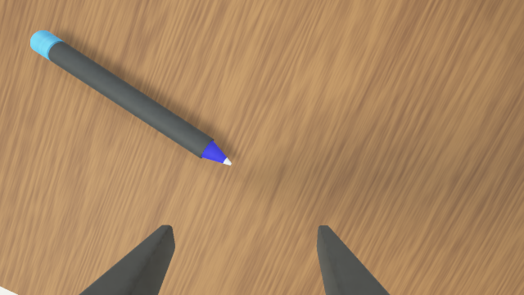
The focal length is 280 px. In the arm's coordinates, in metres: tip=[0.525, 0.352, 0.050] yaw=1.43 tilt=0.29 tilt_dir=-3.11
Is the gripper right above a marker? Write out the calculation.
Marker: pixel (127, 96)
Going straight down, the gripper lands at: (255, 203)
Error right in the image ≈ -0.067 m
Error up in the image ≈ 0.061 m
Image right, in the arm's axes = (cos(yaw), sin(yaw)) = (cos(1.43), sin(1.43)) = (0.140, 0.990)
Image up, in the arm's axes = (-sin(yaw), cos(yaw)) = (-0.990, 0.140)
Move = error right × image right + error up × image up = -0.067 × (0.140, 0.990) + 0.061 × (-0.990, 0.140) = (-0.070, -0.058) m
Target = tip + move = (0.525, 0.352) + (-0.070, -0.058) = (0.455, 0.294) m
Distance to move = √((-0.070)² + (-0.058)²) = 0.091 m
Lined up (within 0.02 m)? 0.091 ≥ 0.02, so no
